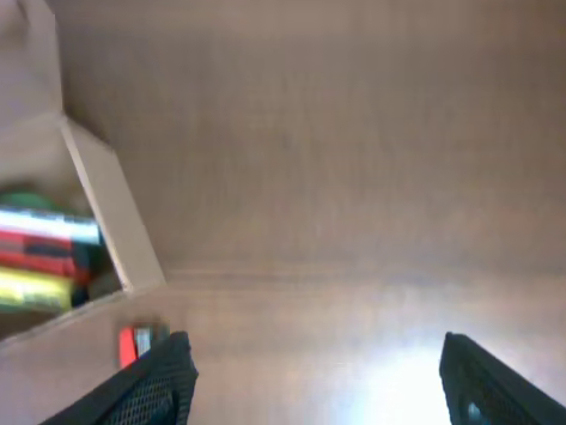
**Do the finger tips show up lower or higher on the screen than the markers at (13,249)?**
In the photo, the finger tips appear lower than the markers at (13,249).

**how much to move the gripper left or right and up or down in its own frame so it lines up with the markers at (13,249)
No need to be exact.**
It's 243mm to the left and 84mm down.

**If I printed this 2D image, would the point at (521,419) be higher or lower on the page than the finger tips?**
In the 2D image, the point at (521,419) appears lower than the finger tips.

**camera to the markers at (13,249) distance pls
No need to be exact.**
Estimated at 304mm.

